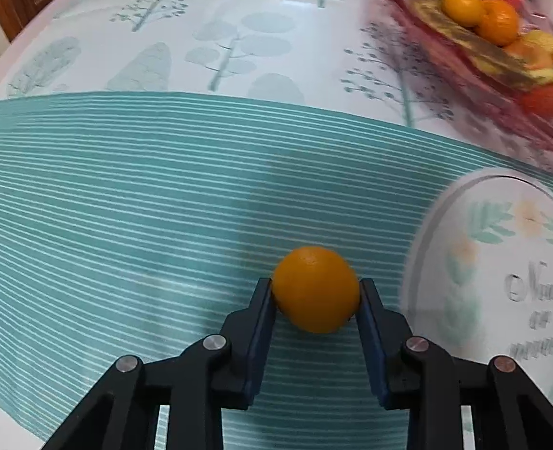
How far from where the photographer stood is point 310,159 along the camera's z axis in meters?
0.15

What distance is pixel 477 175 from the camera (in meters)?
0.15

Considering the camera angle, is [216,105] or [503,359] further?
[216,105]

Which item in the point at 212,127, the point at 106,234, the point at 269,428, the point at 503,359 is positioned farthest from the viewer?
the point at 212,127

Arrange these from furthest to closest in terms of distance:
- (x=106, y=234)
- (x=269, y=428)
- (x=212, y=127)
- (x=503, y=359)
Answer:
(x=212, y=127), (x=106, y=234), (x=269, y=428), (x=503, y=359)

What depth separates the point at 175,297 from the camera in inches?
5.02

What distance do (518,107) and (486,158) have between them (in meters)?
0.08

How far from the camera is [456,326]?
0.12m

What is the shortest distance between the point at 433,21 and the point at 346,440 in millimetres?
237

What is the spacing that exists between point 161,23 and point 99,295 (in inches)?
8.56

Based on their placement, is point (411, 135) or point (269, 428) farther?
point (411, 135)

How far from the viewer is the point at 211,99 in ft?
0.55

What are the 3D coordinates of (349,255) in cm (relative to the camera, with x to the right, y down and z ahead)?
(3.4, 1.4, 13.6)

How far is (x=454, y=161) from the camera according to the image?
0.516 feet

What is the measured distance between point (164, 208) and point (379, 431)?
0.15 m

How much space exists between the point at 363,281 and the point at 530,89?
15.6 cm

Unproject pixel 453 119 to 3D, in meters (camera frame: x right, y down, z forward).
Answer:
(0.121, -0.074, 0.170)

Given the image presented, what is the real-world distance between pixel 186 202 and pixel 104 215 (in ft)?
0.16

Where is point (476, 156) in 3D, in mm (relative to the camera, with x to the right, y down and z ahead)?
(131, -45, 160)

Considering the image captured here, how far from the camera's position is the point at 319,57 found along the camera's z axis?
0.601 feet

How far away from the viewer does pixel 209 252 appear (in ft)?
0.44

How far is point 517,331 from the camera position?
0.12 metres
